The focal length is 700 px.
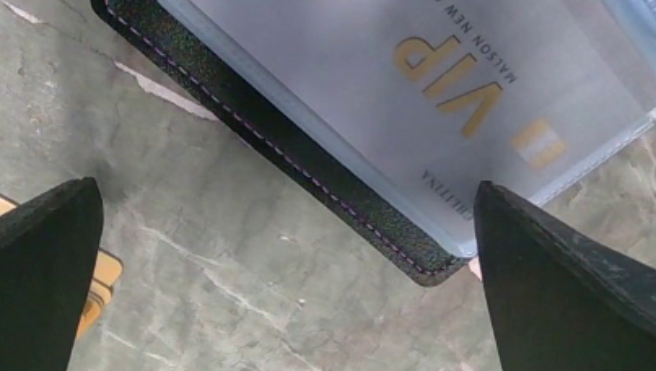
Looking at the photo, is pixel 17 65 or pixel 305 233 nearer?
pixel 17 65

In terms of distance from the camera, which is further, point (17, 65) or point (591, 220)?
point (591, 220)

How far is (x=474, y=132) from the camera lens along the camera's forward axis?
0.143 metres

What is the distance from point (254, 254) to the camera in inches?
6.66

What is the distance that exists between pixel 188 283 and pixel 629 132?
10.6 cm

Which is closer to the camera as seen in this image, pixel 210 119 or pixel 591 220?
pixel 210 119

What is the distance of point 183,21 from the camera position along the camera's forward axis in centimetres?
12.6

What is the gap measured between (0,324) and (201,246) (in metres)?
0.066

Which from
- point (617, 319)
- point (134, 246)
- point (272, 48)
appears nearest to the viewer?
point (617, 319)

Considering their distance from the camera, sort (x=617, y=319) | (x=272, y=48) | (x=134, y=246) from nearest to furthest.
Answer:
(x=617, y=319) < (x=272, y=48) < (x=134, y=246)

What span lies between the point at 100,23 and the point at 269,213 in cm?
5.7

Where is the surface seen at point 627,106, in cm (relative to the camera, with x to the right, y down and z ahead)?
(6.1, -1.6, 14.3)

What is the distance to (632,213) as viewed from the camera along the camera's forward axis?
0.172 meters

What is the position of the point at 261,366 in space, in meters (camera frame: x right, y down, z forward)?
(-0.018, 0.047, 0.189)

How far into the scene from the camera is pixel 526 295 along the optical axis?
117mm

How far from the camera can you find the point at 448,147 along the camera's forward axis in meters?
0.145

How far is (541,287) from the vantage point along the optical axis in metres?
0.109

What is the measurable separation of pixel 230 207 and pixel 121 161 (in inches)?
1.04

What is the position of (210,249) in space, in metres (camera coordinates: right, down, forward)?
(-0.028, 0.015, 0.167)

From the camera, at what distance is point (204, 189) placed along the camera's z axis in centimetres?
15.8

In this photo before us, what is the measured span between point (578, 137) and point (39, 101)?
11.2 centimetres

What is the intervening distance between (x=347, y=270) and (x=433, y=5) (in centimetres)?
7.3

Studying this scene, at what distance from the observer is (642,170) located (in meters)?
0.165
